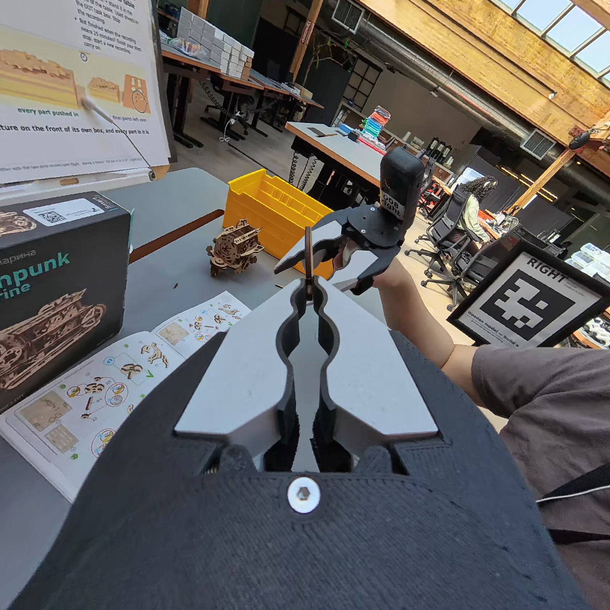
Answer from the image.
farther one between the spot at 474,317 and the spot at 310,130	spot at 310,130
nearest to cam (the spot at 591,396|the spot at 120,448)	spot at 120,448
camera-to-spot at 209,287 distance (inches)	18.5
